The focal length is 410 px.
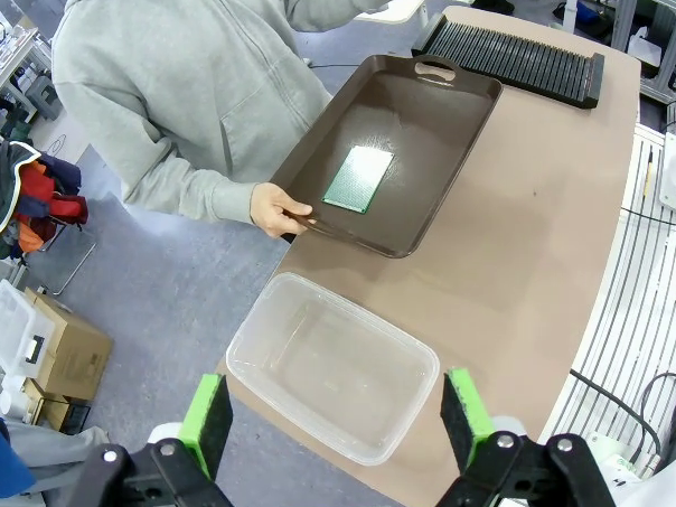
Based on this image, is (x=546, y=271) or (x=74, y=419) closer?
(x=546, y=271)

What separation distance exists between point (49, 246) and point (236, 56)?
104.94 inches

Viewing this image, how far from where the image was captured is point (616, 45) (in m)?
1.339

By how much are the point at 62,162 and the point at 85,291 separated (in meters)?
0.854

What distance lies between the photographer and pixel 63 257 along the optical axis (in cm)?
234.7

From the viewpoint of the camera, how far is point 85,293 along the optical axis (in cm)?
215.4

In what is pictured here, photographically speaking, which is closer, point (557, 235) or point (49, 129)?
point (557, 235)

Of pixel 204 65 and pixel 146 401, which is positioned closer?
pixel 204 65

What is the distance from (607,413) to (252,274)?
1564 millimetres

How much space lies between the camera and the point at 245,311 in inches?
71.26

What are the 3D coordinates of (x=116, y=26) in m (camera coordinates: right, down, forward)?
(-0.350, -0.362, 0.504)

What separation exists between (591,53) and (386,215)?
776 millimetres

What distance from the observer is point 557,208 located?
719 millimetres

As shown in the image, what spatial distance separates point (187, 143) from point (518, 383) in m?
0.741

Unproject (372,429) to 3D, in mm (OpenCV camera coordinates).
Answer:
(60, 307, 661)

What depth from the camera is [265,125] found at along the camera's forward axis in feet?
2.422

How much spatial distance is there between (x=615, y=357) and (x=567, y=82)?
637 millimetres

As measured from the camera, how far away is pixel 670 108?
150.7 centimetres

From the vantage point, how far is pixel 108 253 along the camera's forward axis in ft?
7.267

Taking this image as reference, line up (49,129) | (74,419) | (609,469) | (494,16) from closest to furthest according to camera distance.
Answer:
(609,469), (494,16), (74,419), (49,129)

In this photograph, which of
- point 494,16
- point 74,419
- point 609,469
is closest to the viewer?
point 609,469

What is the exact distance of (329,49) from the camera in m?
2.321

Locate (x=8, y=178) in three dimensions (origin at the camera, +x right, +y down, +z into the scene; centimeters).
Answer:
(-178.6, -41.2, 165.1)
